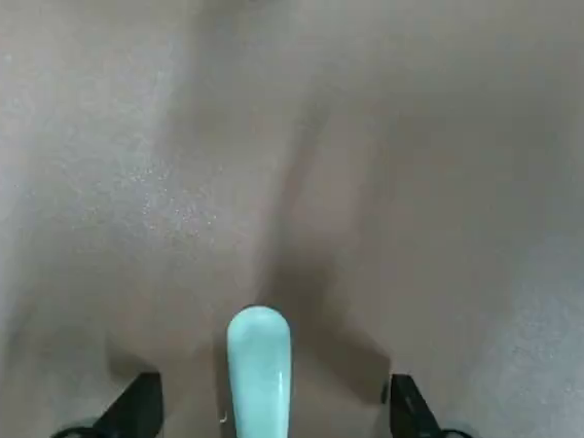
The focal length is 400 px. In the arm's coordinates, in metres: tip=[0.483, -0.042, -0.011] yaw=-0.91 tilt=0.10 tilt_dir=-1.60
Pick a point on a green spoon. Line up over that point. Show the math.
Green spoon: pixel (261, 396)
Going straight down, the gripper lands at: (278, 381)
Offset right in the picture: about -0.006 m
Offset up in the picture: about 0.004 m
Picture right, in the arm's axes = (cos(yaw), sin(yaw)) = (cos(-0.91), sin(-0.91)) = (0.614, -0.790)
Picture up, in the arm's axes = (-sin(yaw), cos(yaw)) = (0.790, 0.614)
Move = offset right * picture right + offset up * picture up = -0.006 * (0.614, -0.790) + 0.004 * (0.790, 0.614) = (-0.001, 0.007) m
New position = tip + move = (0.483, -0.042) + (-0.001, 0.007) = (0.482, -0.035) m
Length of the move = sqrt((-0.001)^2 + 0.007^2) = 0.007 m
Already lined up (within 0.02 m)? 0.007 < 0.02, so yes
